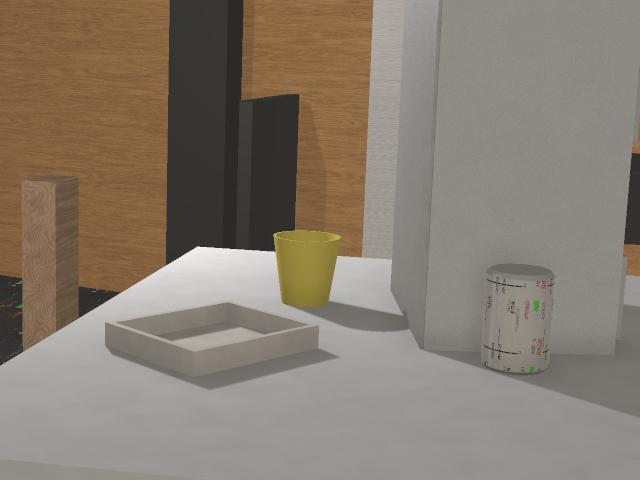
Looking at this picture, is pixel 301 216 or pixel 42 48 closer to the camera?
pixel 301 216

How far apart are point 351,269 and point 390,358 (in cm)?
51.3

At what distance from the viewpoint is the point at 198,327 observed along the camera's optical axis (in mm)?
1305

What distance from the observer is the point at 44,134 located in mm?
4981

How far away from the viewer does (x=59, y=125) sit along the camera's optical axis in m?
4.939

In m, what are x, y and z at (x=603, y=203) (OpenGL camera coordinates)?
(0.323, 0.042, -1.232)

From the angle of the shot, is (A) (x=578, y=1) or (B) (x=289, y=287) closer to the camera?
(A) (x=578, y=1)

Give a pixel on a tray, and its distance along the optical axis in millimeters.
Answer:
[210, 332], 1284 millimeters

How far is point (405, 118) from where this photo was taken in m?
1.458

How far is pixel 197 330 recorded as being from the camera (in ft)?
4.234

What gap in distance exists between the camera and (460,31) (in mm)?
1193

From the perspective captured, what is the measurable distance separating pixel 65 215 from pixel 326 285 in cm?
211.5

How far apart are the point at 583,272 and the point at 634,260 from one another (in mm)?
2856

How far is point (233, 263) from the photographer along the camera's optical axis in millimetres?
1730

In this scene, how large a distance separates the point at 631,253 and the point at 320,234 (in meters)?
2.726

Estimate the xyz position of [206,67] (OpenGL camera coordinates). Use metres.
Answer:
(-0.424, 0.644, -4.033)

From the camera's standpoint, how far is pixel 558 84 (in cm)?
120.7

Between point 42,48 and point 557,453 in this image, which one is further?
point 42,48
